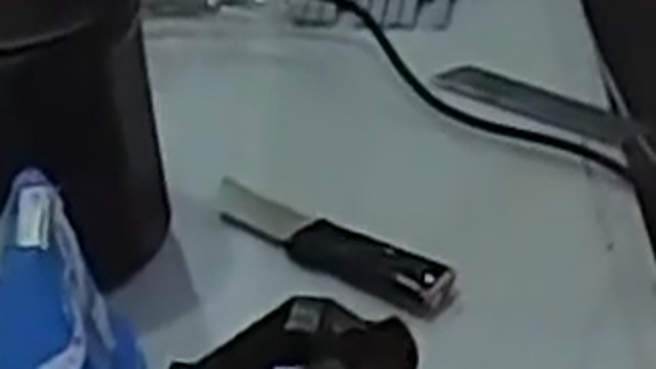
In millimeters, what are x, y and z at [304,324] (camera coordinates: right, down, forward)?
(-8, 46, 497)

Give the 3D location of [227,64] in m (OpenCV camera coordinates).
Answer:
(-0.046, -0.055, 0.701)

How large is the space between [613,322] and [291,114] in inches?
6.96

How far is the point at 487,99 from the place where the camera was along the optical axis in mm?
669

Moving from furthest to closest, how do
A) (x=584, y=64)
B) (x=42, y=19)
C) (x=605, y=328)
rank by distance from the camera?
1. (x=584, y=64)
2. (x=605, y=328)
3. (x=42, y=19)

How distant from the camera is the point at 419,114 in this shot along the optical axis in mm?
666

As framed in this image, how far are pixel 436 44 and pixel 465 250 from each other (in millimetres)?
156

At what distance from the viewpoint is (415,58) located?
75.8cm

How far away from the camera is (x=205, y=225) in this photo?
634 millimetres

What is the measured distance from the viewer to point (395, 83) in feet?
2.200

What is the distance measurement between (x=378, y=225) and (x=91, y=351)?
0.551 feet

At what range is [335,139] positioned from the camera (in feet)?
2.191

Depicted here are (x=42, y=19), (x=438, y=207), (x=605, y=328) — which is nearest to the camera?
(x=42, y=19)

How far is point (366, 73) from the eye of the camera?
0.679m

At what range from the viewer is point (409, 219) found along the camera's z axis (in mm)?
649

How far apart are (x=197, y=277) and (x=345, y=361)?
0.516ft

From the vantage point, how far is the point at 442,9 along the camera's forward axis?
75.2cm

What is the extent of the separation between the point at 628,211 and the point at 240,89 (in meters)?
0.182

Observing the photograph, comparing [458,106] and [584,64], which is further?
[584,64]

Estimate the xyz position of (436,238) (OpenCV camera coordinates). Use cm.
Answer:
(4.6, 2.3, 64.1)

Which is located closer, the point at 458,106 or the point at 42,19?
the point at 42,19

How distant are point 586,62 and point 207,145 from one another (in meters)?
0.271
